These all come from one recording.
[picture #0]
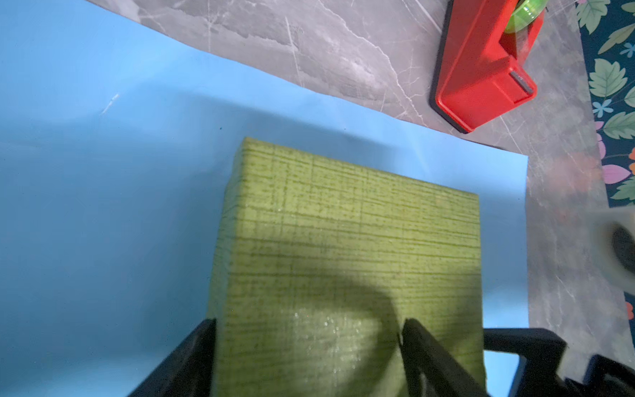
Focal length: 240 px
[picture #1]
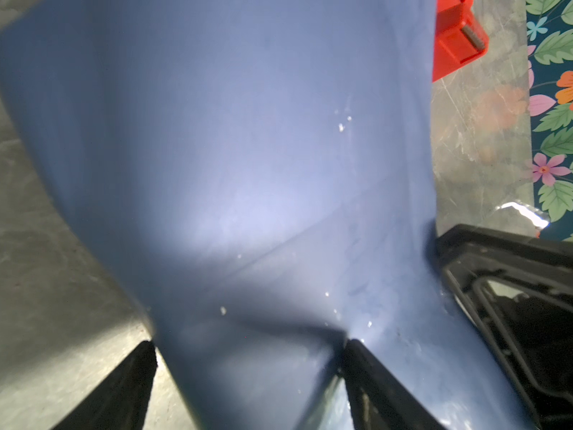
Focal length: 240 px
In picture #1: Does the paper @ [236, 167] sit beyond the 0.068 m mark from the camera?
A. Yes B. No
B
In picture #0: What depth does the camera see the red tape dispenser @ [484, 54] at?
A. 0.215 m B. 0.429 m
A
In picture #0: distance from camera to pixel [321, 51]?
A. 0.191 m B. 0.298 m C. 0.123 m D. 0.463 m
A
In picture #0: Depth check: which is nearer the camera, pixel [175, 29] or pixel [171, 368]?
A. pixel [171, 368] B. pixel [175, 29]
A
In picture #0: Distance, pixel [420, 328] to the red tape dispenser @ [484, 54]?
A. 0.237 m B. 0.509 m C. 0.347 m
A
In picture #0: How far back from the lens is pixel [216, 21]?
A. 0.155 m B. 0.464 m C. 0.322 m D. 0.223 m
A
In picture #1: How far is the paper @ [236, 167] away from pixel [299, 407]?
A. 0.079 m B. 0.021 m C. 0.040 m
A
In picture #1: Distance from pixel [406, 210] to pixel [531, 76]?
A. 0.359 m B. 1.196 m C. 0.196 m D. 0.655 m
D
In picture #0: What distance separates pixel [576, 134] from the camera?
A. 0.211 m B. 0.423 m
B
